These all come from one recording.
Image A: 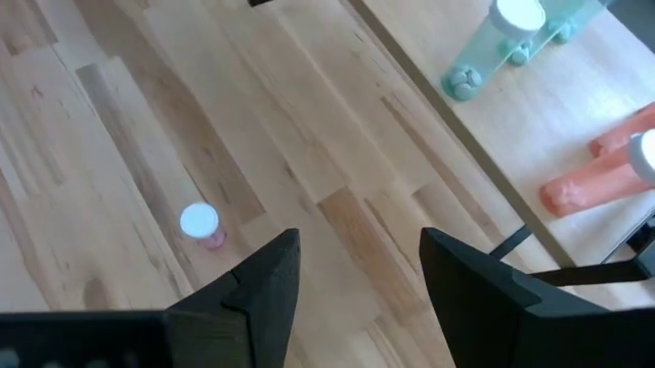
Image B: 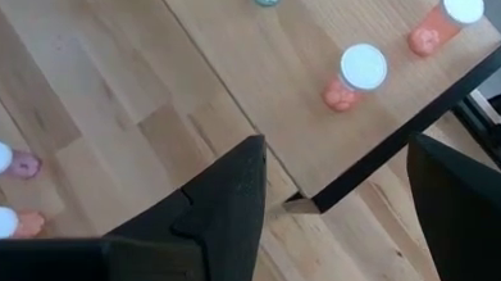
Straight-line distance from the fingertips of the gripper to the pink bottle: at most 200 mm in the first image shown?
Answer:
Yes
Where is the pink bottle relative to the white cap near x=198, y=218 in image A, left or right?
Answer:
Right
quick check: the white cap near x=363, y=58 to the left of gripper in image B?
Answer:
No
